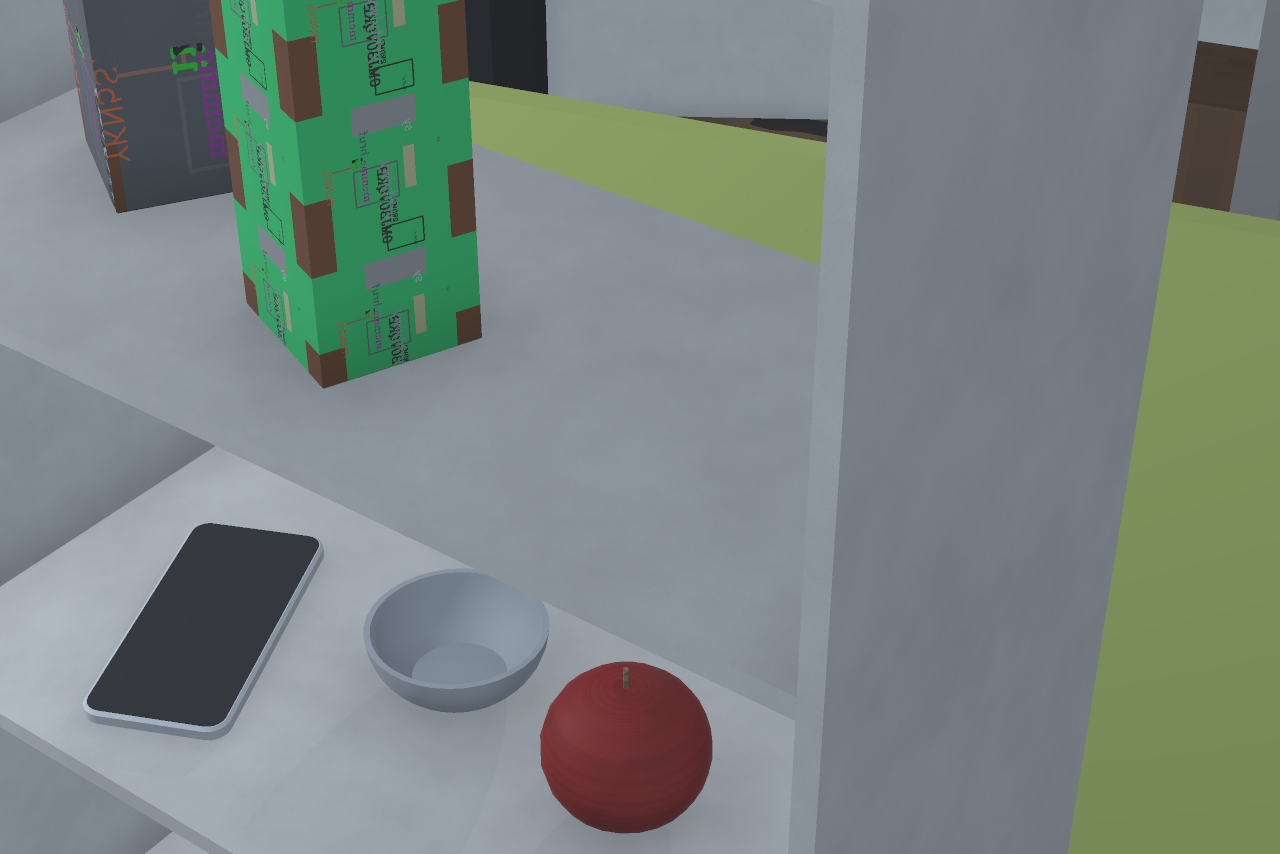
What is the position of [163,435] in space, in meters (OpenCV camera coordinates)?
(-0.254, 0.005, 1.140)

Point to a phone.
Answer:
[205,632]

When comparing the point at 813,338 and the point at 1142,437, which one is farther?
the point at 1142,437

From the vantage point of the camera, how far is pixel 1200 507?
53.48 inches

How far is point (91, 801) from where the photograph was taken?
47.03 inches

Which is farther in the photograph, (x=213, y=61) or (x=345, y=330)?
(x=213, y=61)

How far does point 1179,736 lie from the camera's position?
1.464m

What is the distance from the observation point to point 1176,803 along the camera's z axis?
4.912 ft

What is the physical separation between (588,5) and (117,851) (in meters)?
2.754

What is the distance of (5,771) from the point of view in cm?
112.8

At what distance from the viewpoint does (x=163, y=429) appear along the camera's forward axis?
3.736ft

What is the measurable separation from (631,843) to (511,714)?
10.0 cm

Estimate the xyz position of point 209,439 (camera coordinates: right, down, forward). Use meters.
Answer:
(-0.158, 0.005, 0.786)

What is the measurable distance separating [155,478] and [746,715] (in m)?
0.359

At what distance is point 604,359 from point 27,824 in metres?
0.525

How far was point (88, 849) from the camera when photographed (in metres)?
1.207

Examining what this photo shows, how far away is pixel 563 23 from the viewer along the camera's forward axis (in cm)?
381.2

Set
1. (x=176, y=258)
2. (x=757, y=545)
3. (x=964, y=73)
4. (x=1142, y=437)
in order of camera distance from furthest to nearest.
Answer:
1. (x=1142, y=437)
2. (x=176, y=258)
3. (x=757, y=545)
4. (x=964, y=73)
